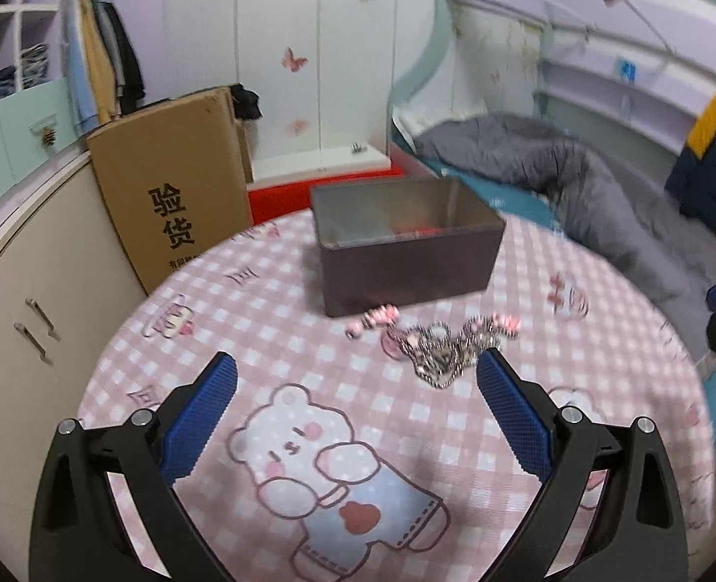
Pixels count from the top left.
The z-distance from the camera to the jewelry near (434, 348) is 0.215 meters.
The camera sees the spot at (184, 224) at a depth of 0.830 meters.
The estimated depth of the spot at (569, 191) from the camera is 0.855 meters.
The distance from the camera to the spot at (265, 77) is 1.150 meters.
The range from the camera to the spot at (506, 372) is 0.093 meters.
